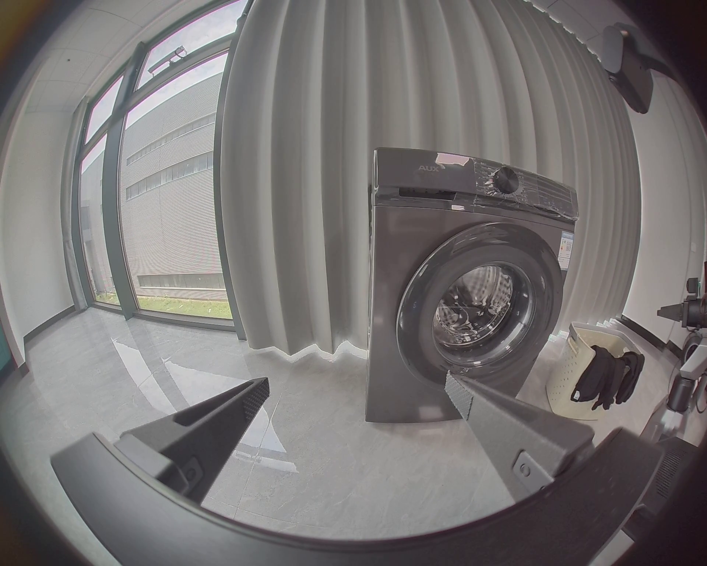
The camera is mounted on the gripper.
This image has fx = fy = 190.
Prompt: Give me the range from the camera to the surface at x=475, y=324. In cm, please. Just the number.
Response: 53.2

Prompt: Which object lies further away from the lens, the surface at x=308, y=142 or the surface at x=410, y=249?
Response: surface at x=308, y=142

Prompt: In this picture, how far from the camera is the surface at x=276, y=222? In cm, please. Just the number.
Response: 74.7

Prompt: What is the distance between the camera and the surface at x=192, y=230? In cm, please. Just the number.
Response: 103.8

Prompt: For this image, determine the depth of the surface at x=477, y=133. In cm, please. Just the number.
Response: 64.8

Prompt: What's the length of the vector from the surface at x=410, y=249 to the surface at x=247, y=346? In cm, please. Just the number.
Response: 108.5

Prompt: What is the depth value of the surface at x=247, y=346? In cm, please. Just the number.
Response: 103.0

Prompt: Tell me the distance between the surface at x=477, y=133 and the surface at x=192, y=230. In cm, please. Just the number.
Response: 175.1

